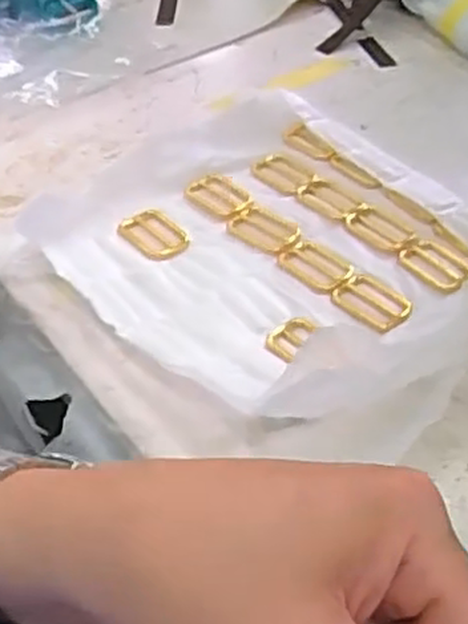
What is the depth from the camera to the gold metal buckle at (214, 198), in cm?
53.6
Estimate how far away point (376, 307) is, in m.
0.467
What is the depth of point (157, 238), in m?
0.501
